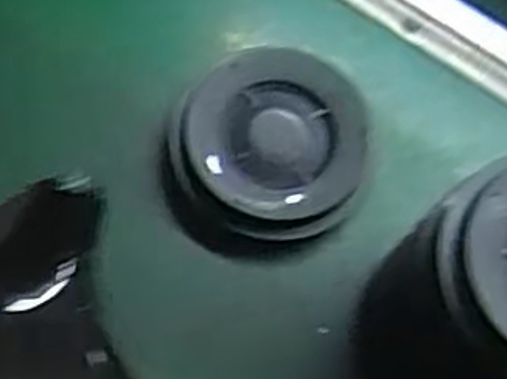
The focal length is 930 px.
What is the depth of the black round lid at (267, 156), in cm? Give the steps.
Opposite edges: (164, 144), (369, 144)
Physical size ≈ 12.3 cm
Size in the image = 369 − 164 = 205 px
Distance from the camera = focal length × physical size ÷ size in the image = 930 × 12.3 ÷ 205 = 55.8 cm
